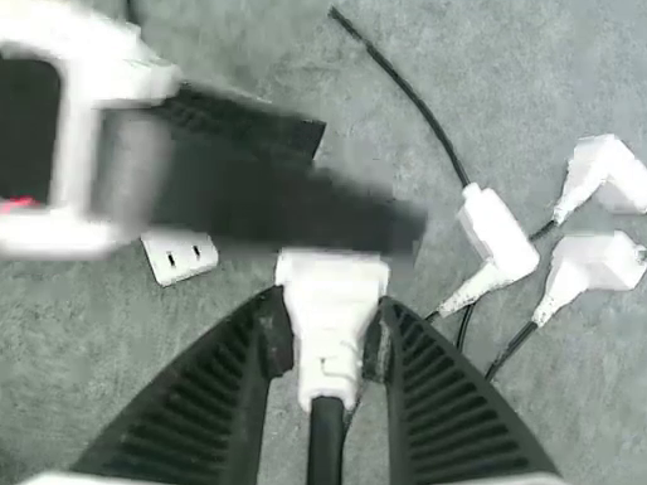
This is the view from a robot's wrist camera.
**What's the distance between pixel (645,79) and pixel (596,40)? In cm, please.**
4.6cm

**What's the distance between the white plug at (329,281) and the small white outlet socket at (179,256)? In cm, please.**
16.4cm

**What's the distance between pixel (599,340) and pixel (161,478)? In cm, please.**
34.0cm

**What's the distance between pixel (393,90) and pixel (288,189)? In cm, please.**
21.7cm

**Which is at a greater distance from the camera, pixel (599,340) or the small white outlet socket at (179,256)?**
pixel (599,340)

**Is pixel (161,478) nearer than 16cm to the camera or not? Return a boolean.**
true

**At what distance from the camera does the white plug at (329,281) appear? In cm, please.**
13.0cm

**I need to know: is pixel (596,40) over 30cm from the camera? Return a boolean.**
true

